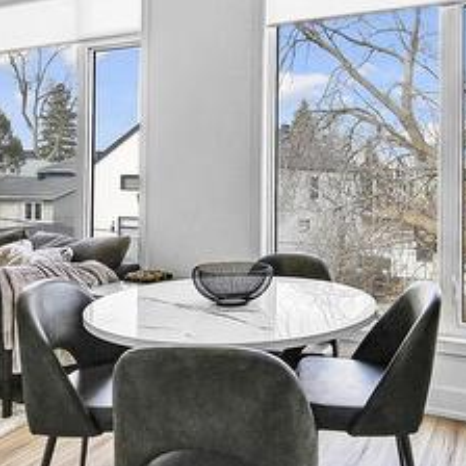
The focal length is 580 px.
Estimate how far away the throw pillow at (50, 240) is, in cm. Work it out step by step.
Edges: (29, 241), (72, 236)
Actual span: about 28.5 cm
Apparent span = sqrt((72 - 29)^2 + (241 - 236)^2) = 43 px
Depth = focal length * actual span / apparent span = 580 * 28.5 / 43 = 384.4 cm
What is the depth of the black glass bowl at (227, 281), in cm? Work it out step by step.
Edges: (190, 276), (273, 276)
Actual span: about 28.8 cm
Apparent span = 273 - 190 = 83 px
Depth = focal length * actual span / apparent span = 580 * 28.8 / 83 = 201.3 cm
